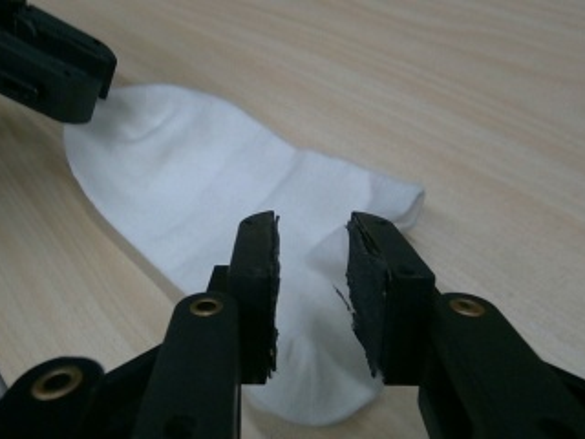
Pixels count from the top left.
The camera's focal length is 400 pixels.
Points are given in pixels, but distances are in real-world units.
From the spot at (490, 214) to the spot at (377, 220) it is 8 centimeters.
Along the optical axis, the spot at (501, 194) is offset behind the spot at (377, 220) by 7 centimeters.
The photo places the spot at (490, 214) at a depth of 16 centimeters.
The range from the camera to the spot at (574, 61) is 19 centimeters.
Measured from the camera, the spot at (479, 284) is 14 centimeters away.
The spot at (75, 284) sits 17 centimeters from the camera.
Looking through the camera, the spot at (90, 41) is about 17 centimeters away.
